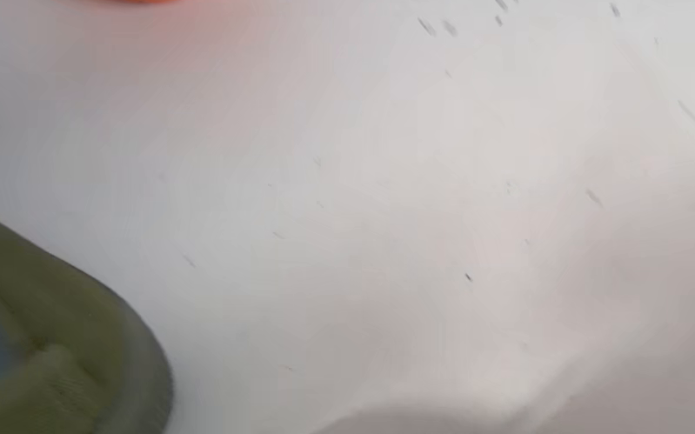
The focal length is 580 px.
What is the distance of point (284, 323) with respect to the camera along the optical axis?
0.261 m

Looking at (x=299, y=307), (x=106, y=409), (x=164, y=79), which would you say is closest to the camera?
(x=106, y=409)

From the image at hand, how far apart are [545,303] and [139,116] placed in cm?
20.1

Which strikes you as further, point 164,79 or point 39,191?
point 164,79

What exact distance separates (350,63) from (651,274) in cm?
18.9

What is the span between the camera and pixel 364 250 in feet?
0.918

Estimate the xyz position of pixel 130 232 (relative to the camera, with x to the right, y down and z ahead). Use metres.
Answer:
(-0.085, 0.010, 0.276)

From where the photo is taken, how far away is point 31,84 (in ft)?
1.005

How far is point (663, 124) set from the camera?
33.1 centimetres

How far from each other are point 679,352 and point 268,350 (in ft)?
0.659

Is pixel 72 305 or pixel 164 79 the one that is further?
pixel 164 79

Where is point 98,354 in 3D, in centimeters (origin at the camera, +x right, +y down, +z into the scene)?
(-7.2, 4.1, 19.7)

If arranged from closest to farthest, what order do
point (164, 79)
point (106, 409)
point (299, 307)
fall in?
point (106, 409)
point (299, 307)
point (164, 79)

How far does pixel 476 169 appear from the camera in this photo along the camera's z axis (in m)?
0.306

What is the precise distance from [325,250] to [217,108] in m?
0.081

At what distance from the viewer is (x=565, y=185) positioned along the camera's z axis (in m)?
0.306

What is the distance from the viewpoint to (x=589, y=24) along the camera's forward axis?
361mm

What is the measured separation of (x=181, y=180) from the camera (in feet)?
0.949

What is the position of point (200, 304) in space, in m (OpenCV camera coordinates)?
(-0.057, 0.036, 0.263)

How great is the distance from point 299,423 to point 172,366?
5.3 centimetres

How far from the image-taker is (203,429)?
0.785 ft

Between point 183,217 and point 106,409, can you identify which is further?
point 183,217

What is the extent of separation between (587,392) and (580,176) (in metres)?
0.115
